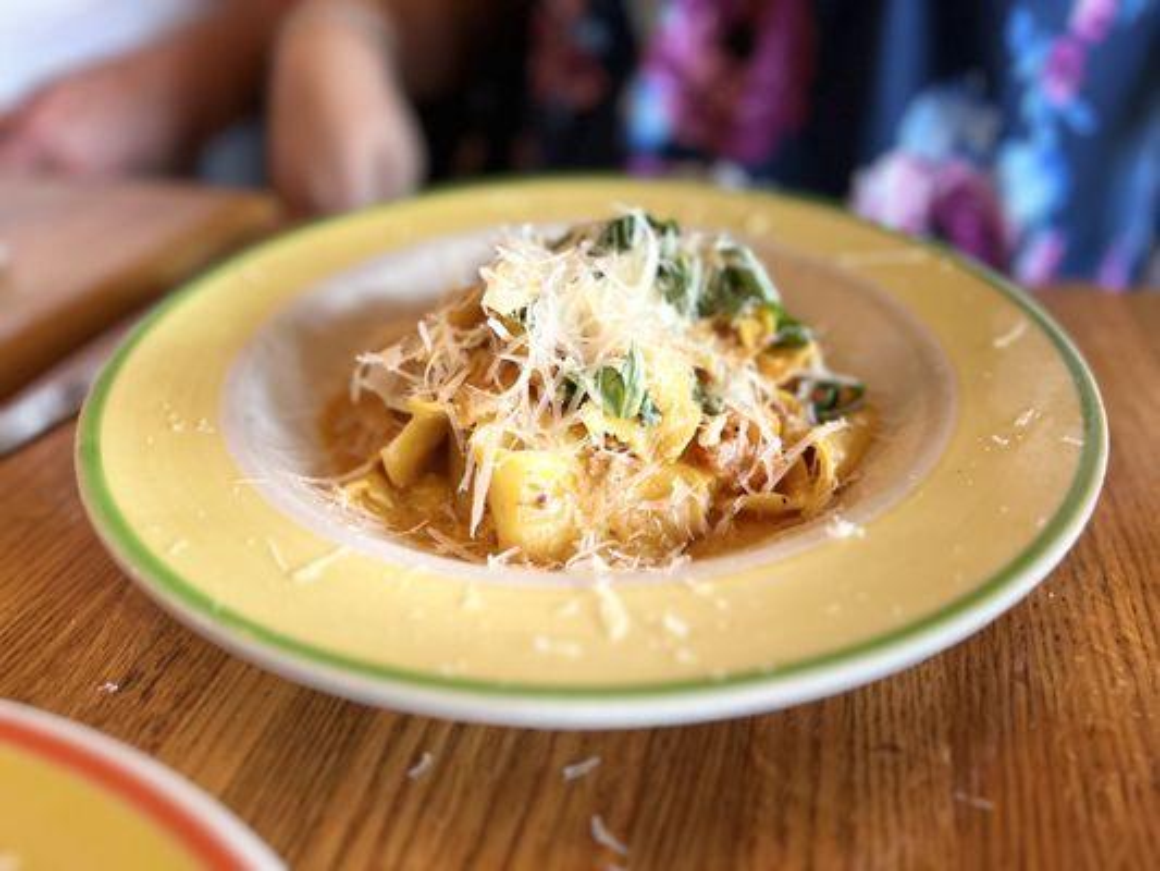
The estimated width of the green herb leaf at x=736, y=284 is 1.9 centimetres.
The straight-line distance between the pappardelle pasta at x=606, y=406 and the green herb leaf at x=736, y=284 is 7.6 centimetres.
Physically, the pappardelle pasta is about 12.8 centimetres in length.
